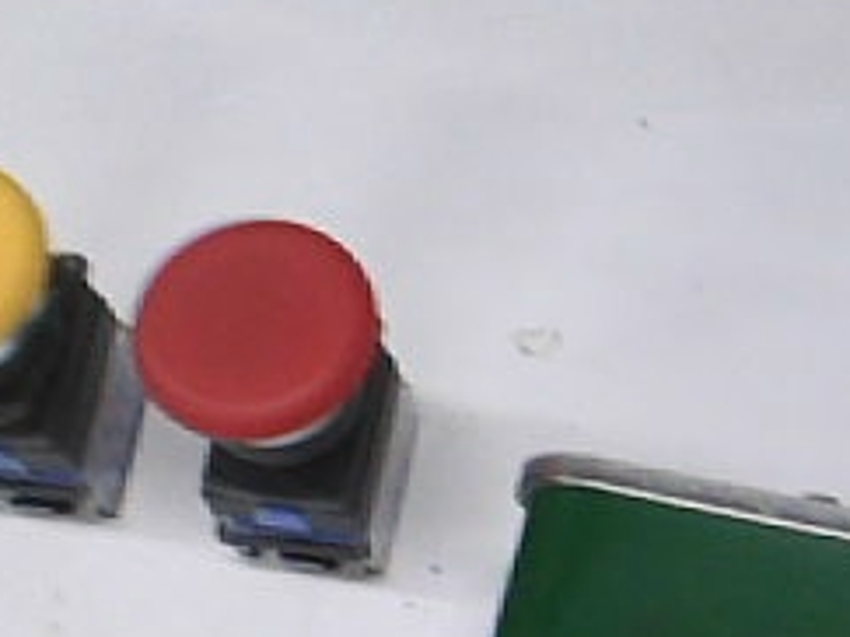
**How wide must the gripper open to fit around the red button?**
3.7 cm

